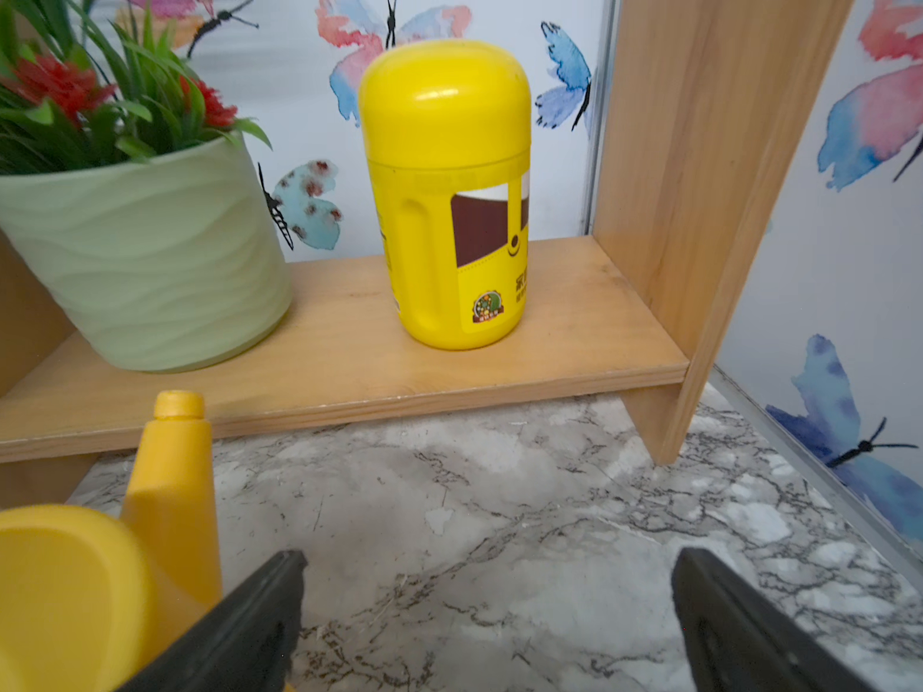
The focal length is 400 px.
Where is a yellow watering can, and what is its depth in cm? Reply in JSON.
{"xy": [55, 595], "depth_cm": 7.3}
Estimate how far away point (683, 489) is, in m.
0.232
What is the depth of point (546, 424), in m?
0.267
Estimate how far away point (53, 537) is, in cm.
7.5
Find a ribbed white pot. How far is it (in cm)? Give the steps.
Location: (149, 244)
Opposite edges: (118, 165), (144, 370)
Apparent size = √((144 - 118)² + (370 - 165)²) = 207 px
Actual size ≈ 9.0 cm
Distance from the camera = focal length × actual size / apparent size = 400 × 9.0 / 207 = 17.4 cm
